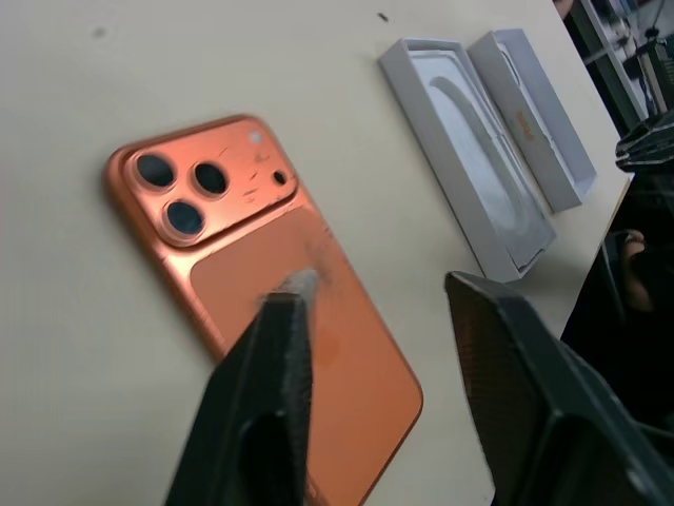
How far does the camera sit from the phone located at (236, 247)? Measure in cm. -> 16.2 cm
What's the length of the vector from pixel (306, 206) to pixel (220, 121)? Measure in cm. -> 5.2 cm
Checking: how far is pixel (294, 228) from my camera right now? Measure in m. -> 0.184 m
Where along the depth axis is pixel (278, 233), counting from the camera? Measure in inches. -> 7.0 in
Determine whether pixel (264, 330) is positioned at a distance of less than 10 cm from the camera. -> yes
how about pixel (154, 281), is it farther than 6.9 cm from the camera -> yes
